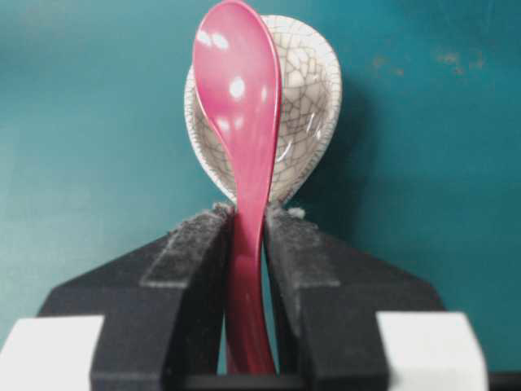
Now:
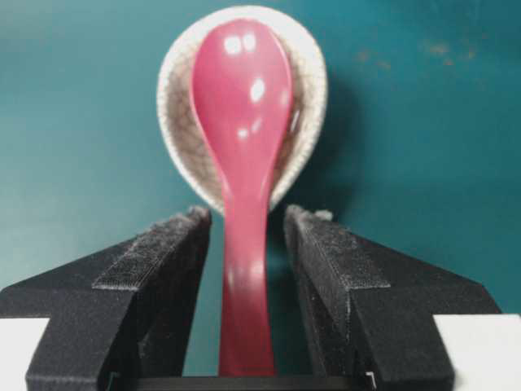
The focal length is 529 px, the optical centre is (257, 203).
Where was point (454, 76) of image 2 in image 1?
[464, 83]
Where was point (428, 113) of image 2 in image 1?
[437, 118]
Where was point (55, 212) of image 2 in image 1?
[88, 200]
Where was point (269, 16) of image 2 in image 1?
[289, 24]
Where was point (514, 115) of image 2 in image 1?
[519, 121]
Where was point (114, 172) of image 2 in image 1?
[142, 165]
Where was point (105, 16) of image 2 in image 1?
[138, 20]
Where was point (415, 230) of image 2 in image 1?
[420, 227]
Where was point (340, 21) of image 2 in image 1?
[357, 29]
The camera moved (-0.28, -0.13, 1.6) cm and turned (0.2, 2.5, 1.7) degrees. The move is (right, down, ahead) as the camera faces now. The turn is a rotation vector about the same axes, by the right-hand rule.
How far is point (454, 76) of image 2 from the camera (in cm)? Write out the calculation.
In image 1: (464, 83)
Lens distortion: small
With the camera's turn undone = (464, 83) rotated by (-0.2, -2.5, -1.7) degrees = (434, 81)
Disparity in x = 434 - 454 = -20 px
Pixels from centre = 434 - 257 = 177 px
Depth = (focal length × move right - pixels from centre × move ahead) / disparity = (529 × (-0.28) - 177 × 1.6) / (-20) = (-148.12 - 283.2) / (-20) = -431.32 / (-20) = 21.6 cm
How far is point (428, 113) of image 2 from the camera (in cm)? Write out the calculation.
In image 1: (437, 118)
Lens distortion: small
With the camera's turn undone = (437, 118) rotated by (-0.2, -2.5, -1.7) degrees = (409, 116)
Disparity in x = 409 - 428 = -19 px
Pixels from centre = 409 - 257 = 152 px
Depth = (focal length × move right - pixels from centre × move ahead) / disparity = (529 × (-0.28) - 152 × 1.6) / (-19) = (-148.12 - 243.2) / (-19) = -391.32 / (-19) = 20.6 cm
